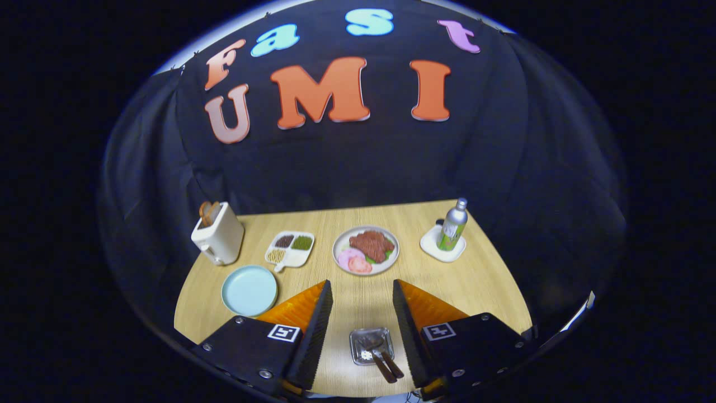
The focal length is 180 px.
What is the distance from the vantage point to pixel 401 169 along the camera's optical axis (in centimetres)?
73.7

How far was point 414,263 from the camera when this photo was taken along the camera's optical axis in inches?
19.98

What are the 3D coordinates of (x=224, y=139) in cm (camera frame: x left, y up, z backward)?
(66.3, 38.3, -63.1)

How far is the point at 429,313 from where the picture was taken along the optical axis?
0.084 m

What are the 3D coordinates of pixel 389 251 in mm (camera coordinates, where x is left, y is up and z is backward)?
(-81, -150, -548)

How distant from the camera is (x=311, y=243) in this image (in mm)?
602

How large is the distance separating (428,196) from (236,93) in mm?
1039

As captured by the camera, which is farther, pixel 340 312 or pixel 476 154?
pixel 476 154

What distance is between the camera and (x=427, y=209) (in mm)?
744

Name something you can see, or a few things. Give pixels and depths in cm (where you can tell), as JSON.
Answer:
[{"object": "metal bottle", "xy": [453, 226], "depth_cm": 45.8}, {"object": "white coaster", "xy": [433, 245], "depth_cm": 55.8}, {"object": "light blue plate", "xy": [250, 289], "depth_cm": 42.8}, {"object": "white toaster", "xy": [218, 235], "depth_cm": 45.7}, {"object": "wire cutlery holder", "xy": [358, 336]}]

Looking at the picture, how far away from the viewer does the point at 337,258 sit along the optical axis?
0.539 m

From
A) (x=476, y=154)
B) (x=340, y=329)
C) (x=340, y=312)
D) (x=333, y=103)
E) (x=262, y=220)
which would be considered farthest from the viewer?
(x=262, y=220)

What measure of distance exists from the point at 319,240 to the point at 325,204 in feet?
0.942

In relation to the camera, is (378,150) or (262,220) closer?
(378,150)

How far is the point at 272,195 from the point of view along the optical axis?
85.3cm

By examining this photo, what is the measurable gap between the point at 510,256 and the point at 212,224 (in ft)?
4.686

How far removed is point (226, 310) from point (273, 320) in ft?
1.764

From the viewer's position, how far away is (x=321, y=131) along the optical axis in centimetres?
63.3
